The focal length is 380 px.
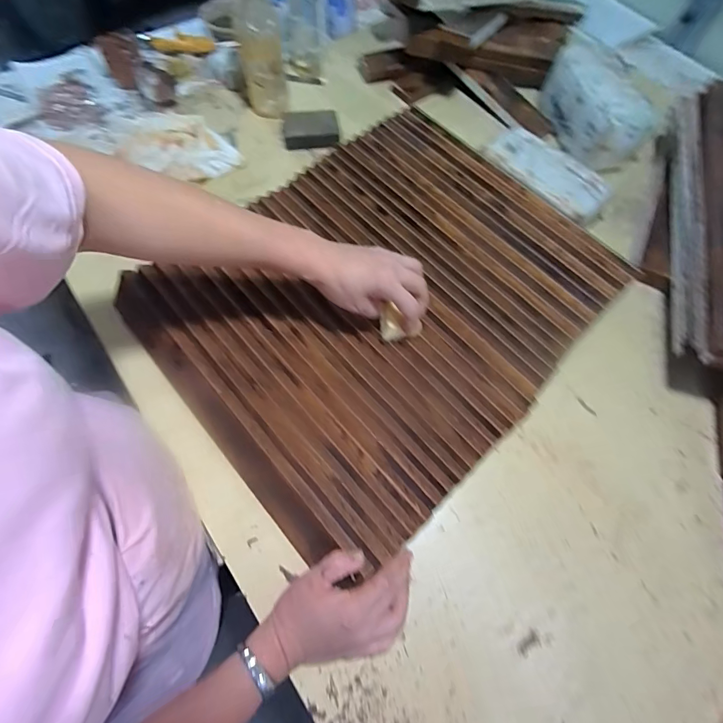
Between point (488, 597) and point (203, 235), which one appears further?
point (488, 597)

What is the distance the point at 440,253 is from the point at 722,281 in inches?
13.35

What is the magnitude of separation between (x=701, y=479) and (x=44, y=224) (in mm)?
722

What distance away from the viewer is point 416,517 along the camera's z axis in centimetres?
38.6

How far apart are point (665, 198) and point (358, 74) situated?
0.63m

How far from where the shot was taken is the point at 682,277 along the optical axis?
1.797 feet

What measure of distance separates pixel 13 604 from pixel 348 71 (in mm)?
960

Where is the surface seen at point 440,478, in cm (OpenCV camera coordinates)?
(8.4, 12.5, 40.4)

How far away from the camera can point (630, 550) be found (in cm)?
43.8

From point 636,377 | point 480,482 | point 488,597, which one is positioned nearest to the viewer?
point 488,597

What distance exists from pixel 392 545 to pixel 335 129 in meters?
0.67

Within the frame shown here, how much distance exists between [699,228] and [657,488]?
373mm

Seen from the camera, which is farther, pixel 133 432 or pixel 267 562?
pixel 267 562

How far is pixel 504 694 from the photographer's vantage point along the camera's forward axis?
14.92 inches

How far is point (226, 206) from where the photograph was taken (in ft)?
1.14

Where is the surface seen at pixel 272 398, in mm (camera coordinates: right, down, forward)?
(-103, 43, 434)

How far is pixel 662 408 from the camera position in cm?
51.3

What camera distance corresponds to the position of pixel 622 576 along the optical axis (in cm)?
42.4

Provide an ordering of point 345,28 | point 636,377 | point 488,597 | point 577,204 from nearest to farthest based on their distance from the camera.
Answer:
point 488,597
point 636,377
point 577,204
point 345,28

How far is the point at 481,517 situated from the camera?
445 mm

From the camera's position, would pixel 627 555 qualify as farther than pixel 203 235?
Yes

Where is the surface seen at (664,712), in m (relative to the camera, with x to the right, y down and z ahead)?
(0.304, 0.352, 0.379)

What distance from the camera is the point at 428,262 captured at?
20.65 inches
